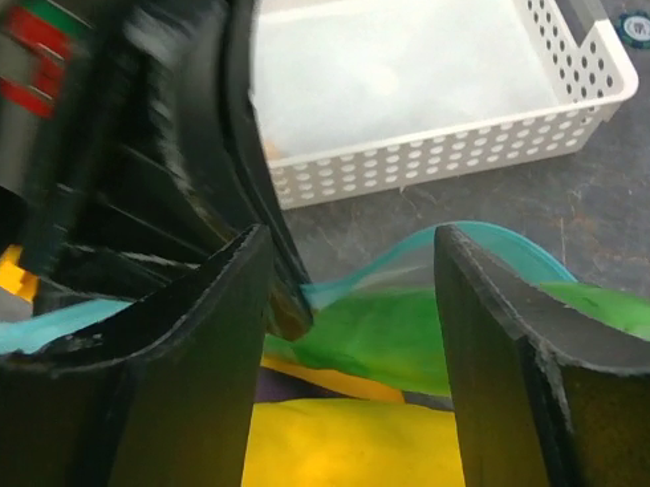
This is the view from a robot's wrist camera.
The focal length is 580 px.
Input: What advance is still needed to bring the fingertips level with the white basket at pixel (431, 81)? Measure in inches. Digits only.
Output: 10.5
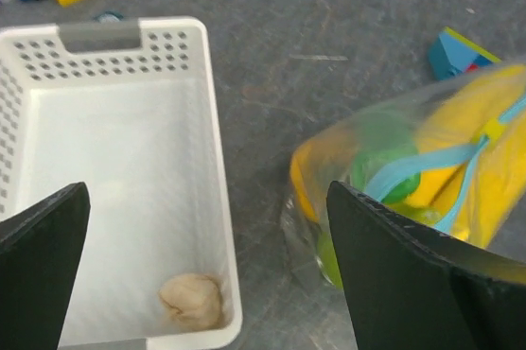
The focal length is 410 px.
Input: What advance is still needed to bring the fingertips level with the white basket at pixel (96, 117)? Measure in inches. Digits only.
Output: 8.7
